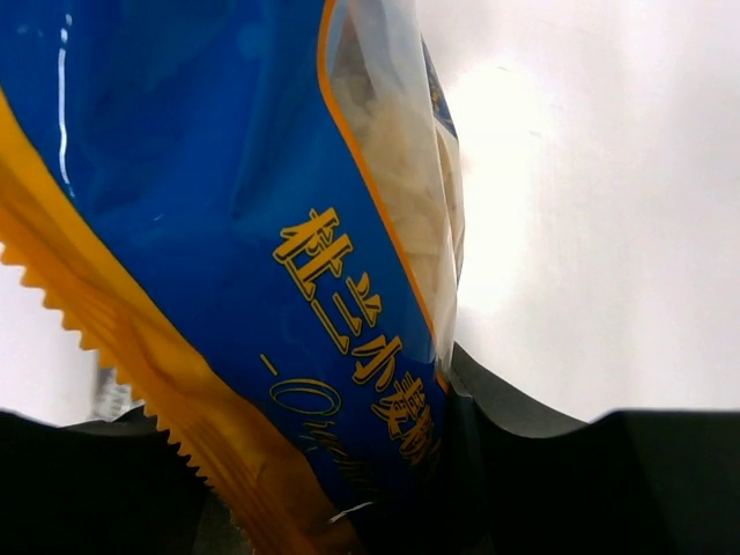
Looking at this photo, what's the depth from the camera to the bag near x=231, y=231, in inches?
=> 2.2 inches
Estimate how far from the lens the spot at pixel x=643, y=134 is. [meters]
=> 0.286 meters
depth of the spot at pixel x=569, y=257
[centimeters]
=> 28.5 centimeters
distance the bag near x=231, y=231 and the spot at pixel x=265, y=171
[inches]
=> 0.4 inches
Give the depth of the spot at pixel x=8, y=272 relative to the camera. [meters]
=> 0.340 meters
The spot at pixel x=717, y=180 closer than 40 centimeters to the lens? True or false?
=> true
